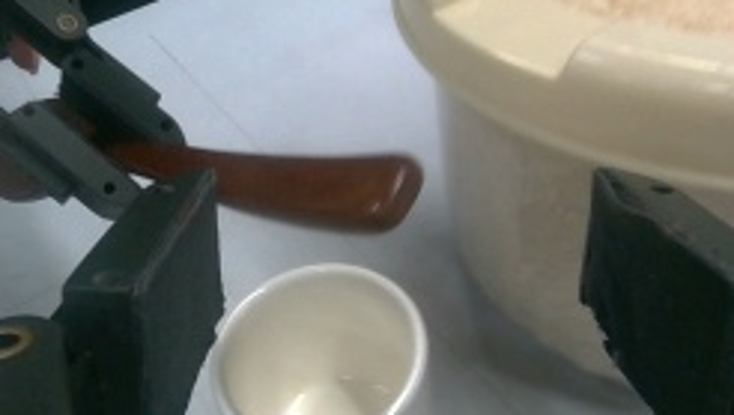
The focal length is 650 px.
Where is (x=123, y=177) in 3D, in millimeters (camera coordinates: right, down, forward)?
(-61, -8, 162)

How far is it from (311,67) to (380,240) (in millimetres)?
158

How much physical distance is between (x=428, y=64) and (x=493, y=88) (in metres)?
0.028

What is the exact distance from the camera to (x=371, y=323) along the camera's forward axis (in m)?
0.218

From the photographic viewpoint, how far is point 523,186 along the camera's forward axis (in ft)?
0.610

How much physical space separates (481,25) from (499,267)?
0.311 ft

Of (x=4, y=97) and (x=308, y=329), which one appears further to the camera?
(x=4, y=97)

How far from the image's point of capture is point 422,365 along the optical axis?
182 mm

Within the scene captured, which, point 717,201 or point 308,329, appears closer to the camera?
point 717,201

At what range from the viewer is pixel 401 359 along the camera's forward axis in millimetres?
216

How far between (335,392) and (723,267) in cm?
19.1

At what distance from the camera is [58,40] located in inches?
6.48

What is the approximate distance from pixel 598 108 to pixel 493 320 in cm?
15.0

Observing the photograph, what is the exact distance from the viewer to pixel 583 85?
13.8cm

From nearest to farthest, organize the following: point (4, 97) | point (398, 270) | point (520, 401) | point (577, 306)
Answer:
point (577, 306)
point (520, 401)
point (398, 270)
point (4, 97)

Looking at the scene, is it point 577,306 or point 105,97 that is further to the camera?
point 577,306

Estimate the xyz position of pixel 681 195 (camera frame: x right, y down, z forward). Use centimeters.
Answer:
(4.4, -0.2, 9.2)

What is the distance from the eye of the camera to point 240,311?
0.201 metres

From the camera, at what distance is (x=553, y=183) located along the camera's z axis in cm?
17.5

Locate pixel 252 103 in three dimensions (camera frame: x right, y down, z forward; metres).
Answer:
(-0.071, -0.065, 0.398)

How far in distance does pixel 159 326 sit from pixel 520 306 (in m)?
0.175

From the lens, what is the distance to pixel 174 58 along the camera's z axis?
444 mm

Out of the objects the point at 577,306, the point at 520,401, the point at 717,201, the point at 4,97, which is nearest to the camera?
the point at 717,201
